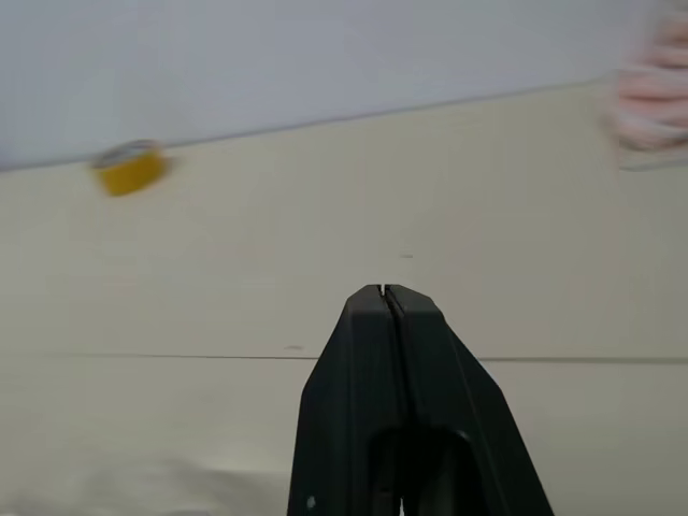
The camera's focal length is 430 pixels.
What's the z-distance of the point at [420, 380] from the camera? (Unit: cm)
About 6.3 cm.

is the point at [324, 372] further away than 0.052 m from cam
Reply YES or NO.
YES

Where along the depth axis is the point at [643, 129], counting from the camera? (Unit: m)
Close to 0.353 m.

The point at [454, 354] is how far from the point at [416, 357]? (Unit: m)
Around 0.007 m, point to point.

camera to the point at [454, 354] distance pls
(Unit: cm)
The point at [454, 354] sits about 6.9 cm away.

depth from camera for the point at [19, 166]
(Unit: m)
0.751 m, roughly.

